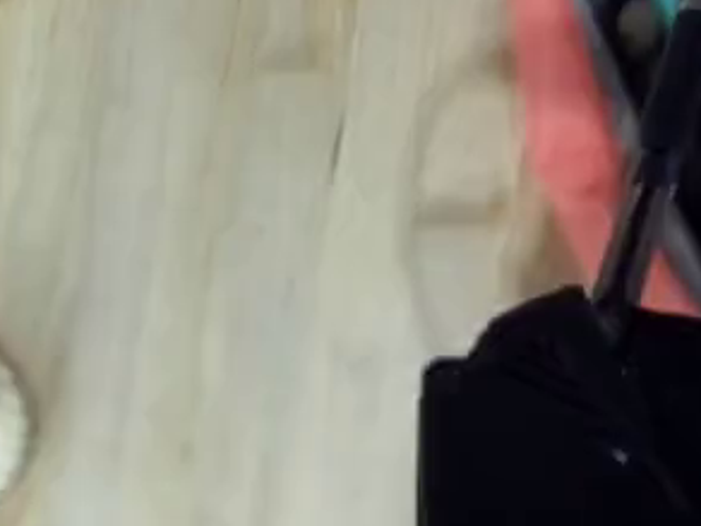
The depth of the spot at pixel (97, 354) is 484 mm.
The depth of the spot at pixel (658, 116) is 196 mm.
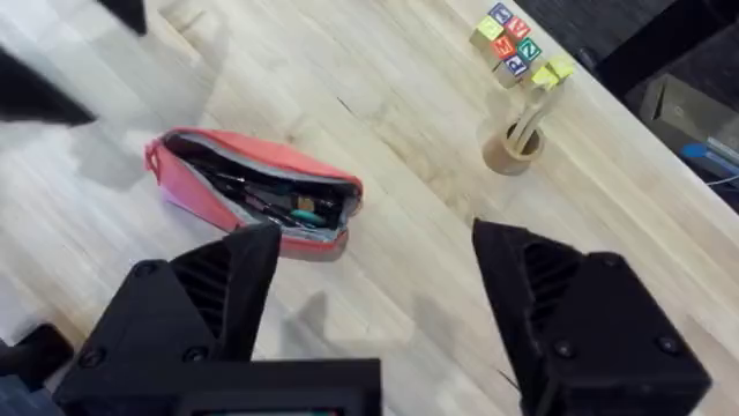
The depth of the bag at (248, 191) is 479 mm.
The depth of the spot at pixel (338, 134) is 545 mm.
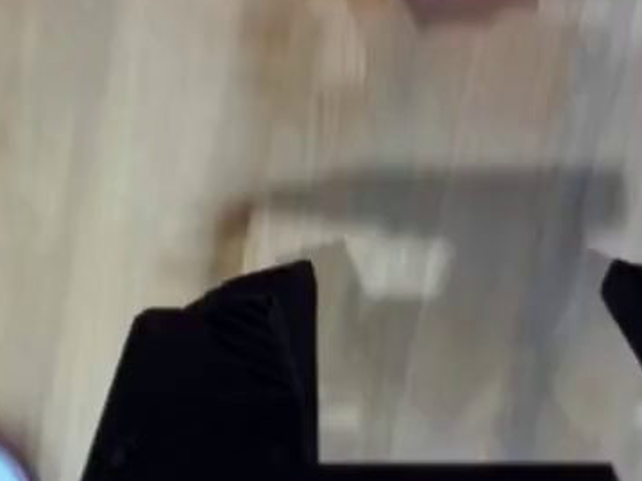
The depth of the spot at pixel (192, 345) is 152 mm.
The depth of the spot at pixel (279, 34) is 328 mm.
